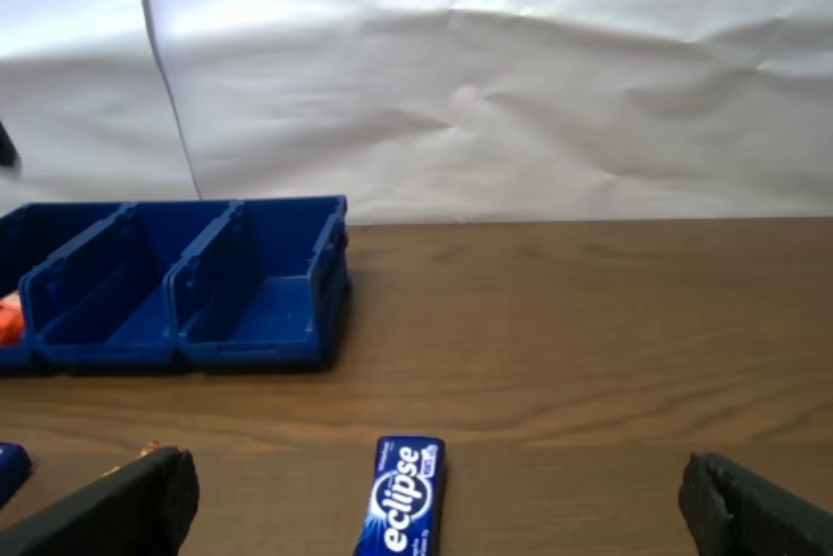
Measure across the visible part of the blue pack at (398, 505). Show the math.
True size ≈ 3.6 cm
Endpoints: (368, 503), (440, 510)
Size in pixels = √((440 - 368)² + (510 - 503)²) = 72 px
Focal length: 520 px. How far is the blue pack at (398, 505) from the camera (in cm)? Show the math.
Distance from the camera = focal length × true size / size in pixels = 520 × 3.6 / 72 = 26.0 cm
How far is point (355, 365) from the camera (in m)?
0.394
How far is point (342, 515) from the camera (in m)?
0.283
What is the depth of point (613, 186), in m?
0.586
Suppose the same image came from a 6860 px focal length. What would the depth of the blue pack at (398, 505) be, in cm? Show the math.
Distance from the camera = focal length × true size / size in pixels = 6860 × 3.6 / 72 = 343.0 cm
